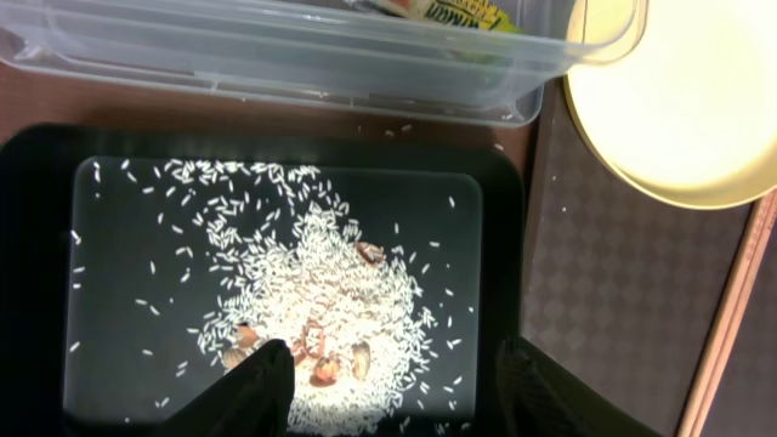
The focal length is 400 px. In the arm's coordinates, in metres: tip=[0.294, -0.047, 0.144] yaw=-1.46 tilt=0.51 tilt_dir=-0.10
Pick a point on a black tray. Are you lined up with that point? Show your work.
Black tray: at (41, 157)
Going straight down, the gripper lands at: (360, 283)
Gap right in the picture ≈ -0.170 m
Gap up in the picture ≈ 0.069 m
Picture right, in the arm's axes = (cos(yaw), sin(yaw)) = (cos(-1.46), sin(-1.46)) = (0.111, -0.994)
Picture up, in the arm's axes = (-sin(yaw), cos(yaw)) = (0.994, 0.111)
Move = gap right · picture right + gap up · picture up = -0.170 · (0.111, -0.994) + 0.069 · (0.994, 0.111) = (0.050, 0.177) m
New position = tip + move = (0.294, -0.047) + (0.050, 0.177) = (0.344, 0.130) m
Length of the move = √(0.050² + 0.177²) = 0.184 m
Lined up (within 0.02 m)? 0.184 ≥ 0.02, so no
